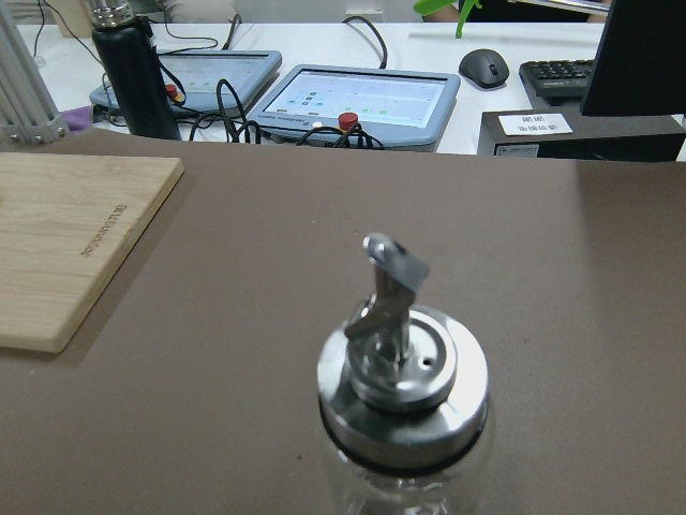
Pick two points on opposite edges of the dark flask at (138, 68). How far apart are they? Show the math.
Actual span ≈ 6.6 cm
Opposite edges: (109, 77), (158, 63)
Apparent span = √((158 - 109)² + (77 - 63)²) = 51 px
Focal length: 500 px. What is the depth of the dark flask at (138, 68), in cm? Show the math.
Distance = focal length × actual span / apparent span = 500 × 6.6 / 51 = 64.7 cm
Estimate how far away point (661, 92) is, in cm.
50.7
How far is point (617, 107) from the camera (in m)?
0.52
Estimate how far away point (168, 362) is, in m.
0.38
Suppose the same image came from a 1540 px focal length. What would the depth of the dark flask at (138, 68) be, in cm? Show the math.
Distance = focal length × actual span / apparent span = 1540 × 6.6 / 51 = 199.3 cm
